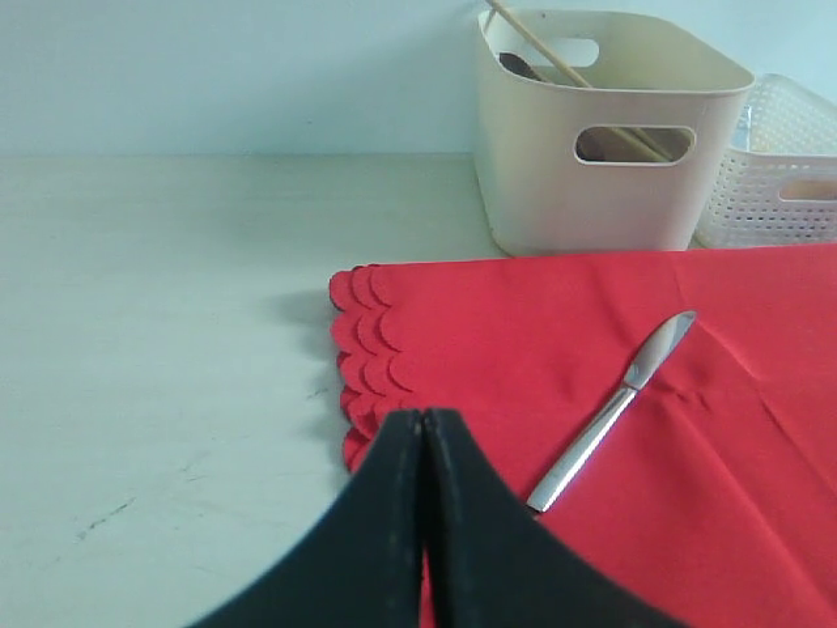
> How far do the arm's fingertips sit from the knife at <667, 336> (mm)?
around 338 mm
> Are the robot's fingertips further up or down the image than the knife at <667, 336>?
down
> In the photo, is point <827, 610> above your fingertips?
no
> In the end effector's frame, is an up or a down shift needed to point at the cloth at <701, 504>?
down
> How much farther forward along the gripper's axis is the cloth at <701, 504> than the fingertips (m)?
around 0.160 m
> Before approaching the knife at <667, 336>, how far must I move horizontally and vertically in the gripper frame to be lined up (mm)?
right 161 mm, then down 106 mm
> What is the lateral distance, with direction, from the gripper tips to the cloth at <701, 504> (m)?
right 0.139 m
